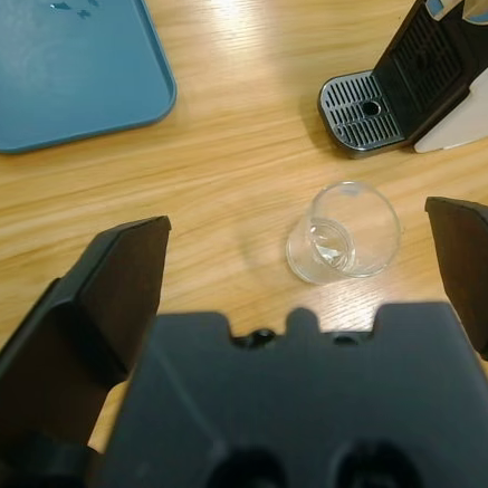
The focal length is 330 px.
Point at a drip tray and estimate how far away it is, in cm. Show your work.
Pixel: (355, 111)
Edges: (340, 77), (375, 152)
Apparent size = sqrt((375 - 340)^2 + (152 - 77)^2) = 83 px
Real size ≈ 8.4 cm
Depth = focal length * real size / apparent size = 330 * 8.4 / 83 = 33.4 cm
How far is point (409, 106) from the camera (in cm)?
31.8
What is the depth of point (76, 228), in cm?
26.7
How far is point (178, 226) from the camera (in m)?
0.287
